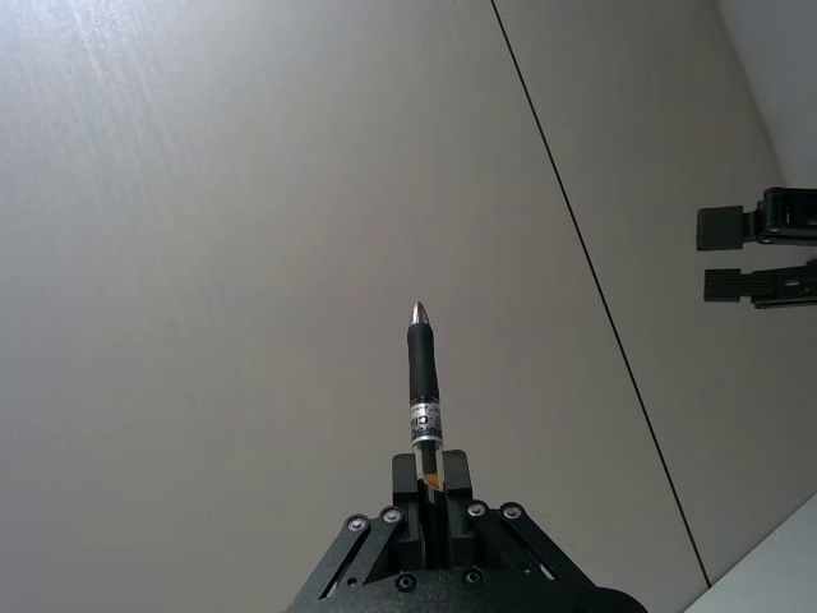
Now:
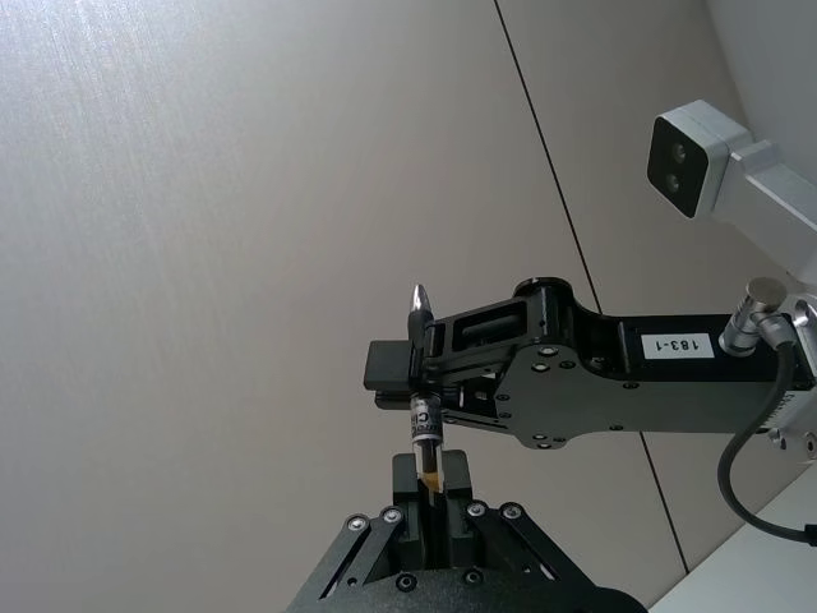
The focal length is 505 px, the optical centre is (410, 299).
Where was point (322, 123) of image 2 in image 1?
[327, 149]
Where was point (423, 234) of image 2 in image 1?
[429, 254]
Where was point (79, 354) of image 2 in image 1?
[98, 387]
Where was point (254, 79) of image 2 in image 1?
[259, 110]
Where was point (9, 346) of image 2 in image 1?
[32, 382]
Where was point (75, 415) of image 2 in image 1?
[96, 446]
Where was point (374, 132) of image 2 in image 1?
[379, 155]
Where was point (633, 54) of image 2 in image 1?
[641, 59]
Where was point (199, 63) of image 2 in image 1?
[206, 97]
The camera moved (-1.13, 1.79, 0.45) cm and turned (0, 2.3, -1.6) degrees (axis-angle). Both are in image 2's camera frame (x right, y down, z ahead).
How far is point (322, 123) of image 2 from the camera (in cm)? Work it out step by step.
Same point in image 1: (327, 149)
Lens distortion: small
Without the rotation = (327, 149) rotated by (0, -2.3, 1.6) degrees = (310, 145)
Shift in y = 145 − 123 = 22 px
Pixels from centre = 145 − 299 = -154 px
Depth = (focal length × move down − pixels from centre × move ahead) ÷ shift = (505 × 1.79 − (-154) × 0.45) ÷ 22 = (903.95 − (-69.3)) ÷ 22 = 973.25 ÷ 22 = 44.2 cm
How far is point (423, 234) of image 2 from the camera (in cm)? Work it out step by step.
Same point in image 1: (429, 254)
Lens distortion: small
Without the rotation = (429, 254) rotated by (0, -2.3, 1.6) degrees = (410, 254)
Shift in y = 254 − 234 = 20 px
Pixels from centre = 254 − 299 = -45 px
Depth = (focal length × move down − pixels from centre × move ahead) ÷ shift = (505 × 1.79 − (-45) × 0.45) ÷ 20 = (903.95 − (-20.25)) ÷ 20 = 924.2 ÷ 20 = 46.2 cm
